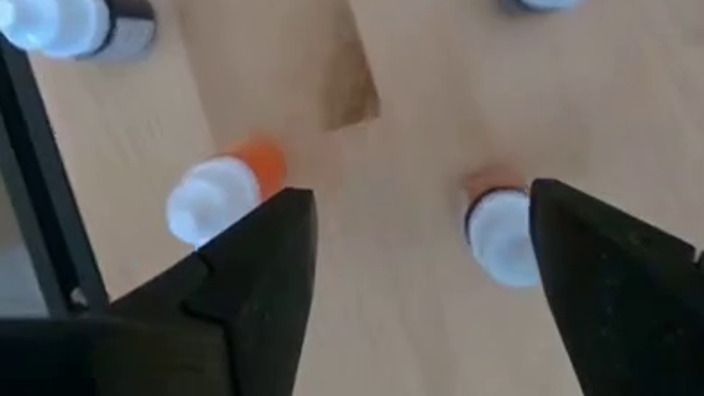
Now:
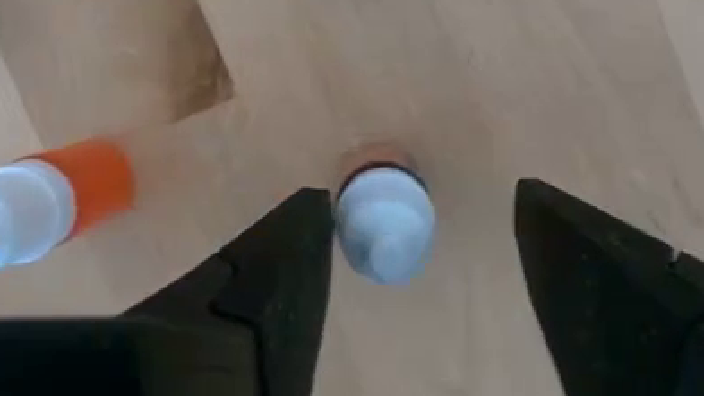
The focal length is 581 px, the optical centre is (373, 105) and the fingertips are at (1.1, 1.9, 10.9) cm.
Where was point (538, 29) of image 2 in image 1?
[646, 86]
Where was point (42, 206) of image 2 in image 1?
[243, 196]
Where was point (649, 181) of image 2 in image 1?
out of view
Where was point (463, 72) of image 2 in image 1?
[576, 115]
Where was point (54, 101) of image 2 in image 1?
[227, 103]
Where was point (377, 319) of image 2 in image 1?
[477, 316]
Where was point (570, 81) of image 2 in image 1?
[669, 133]
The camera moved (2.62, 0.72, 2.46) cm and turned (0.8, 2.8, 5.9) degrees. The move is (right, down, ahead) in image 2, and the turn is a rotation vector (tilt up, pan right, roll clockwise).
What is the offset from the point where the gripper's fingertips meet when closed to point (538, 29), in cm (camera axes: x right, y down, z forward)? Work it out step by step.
Match in image 1: (646, 86)
Lens distortion: small
With the camera's turn undone = (646, 86) rotated by (-0.8, -2.8, -5.9) degrees = (609, 69)
Disparity in x = 609 - 538 = 71 px
Pixels from centre = 609 - 373 = 236 px
Depth = (focal length · move right - pixels from centre · move ahead) / disparity = (581 · 2.62 - 236 · 2.46) / 71 = (1522.22 - 580.56) / 71 = 941.66 / 71 = 13.3 cm
Right of the camera = (x - centre x) · depth / focal length = (538 - 373) · 13.3 / 581 = 3.8 cm
Down from the camera = (y - centre y) · depth / focal length = (29 - 105) · 13.3 / 581 = -1.7 cm
From the fingertips = (right, down, depth) - fingertips = (3.8, -1.7, 13.3) - (1.1, 1.9, 10.9) = (2.7, -3.6, 2.4) cm
Between the fingers? no
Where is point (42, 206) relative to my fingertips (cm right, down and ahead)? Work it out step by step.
Match in image 1: (243, 196)
Lens distortion: small
With the camera's turn undone = (243, 196) rotated by (-0.8, -2.8, -5.9) degrees = (223, 220)
Disparity in x = 223 - 42 = 181 px
Pixels from centre = 223 - 373 = -150 px
Depth = (focal length · move right - pixels from centre · move ahead) / disparity = (581 · 2.62 - (-150) · 2.46) / 181 = (1522.22 - (-369)) / 181 = 1891.22 / 181 = 10.4 cm
Right of the camera = (x - centre x) · depth / focal length = (42 - 373) · 10.4 / 581 = -5.9 cm
Down from the camera = (y - centre y) · depth / focal length = (206 - 105) · 10.4 / 581 = 1.8 cm
From the fingertips = (right, down, depth) - fingertips = (-5.9, 1.8, 10.4) - (1.1, 1.9, 10.9) = (-7.0, -0.1, -0.5) cm
Between the fingers? no
